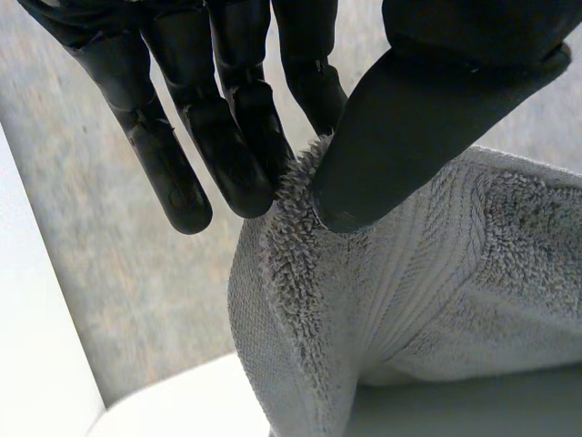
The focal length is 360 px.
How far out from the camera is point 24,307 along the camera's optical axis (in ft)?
1.679

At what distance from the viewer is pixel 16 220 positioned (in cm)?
58.0

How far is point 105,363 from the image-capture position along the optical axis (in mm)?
627

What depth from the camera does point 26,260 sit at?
0.568m

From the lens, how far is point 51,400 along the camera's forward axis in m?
0.494

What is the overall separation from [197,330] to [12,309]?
11.02 inches

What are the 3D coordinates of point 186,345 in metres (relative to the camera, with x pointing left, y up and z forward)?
(0.192, -0.226, 0.649)

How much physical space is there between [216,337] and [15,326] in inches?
11.99

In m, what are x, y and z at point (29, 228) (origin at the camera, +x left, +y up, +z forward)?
(0.443, -0.011, 0.597)

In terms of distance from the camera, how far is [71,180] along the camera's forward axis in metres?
0.625

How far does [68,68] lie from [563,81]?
100.2cm

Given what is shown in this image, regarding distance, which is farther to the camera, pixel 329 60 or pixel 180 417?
pixel 329 60

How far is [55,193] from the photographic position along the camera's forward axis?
2.036 ft

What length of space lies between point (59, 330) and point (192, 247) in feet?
0.803

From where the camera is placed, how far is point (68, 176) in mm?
624

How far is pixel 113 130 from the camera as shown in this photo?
63.7cm

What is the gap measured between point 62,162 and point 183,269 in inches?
11.14

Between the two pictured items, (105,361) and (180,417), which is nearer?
(180,417)

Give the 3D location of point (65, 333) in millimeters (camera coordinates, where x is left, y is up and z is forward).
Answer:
(371, -184, 581)

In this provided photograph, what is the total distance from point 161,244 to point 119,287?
0.343 feet
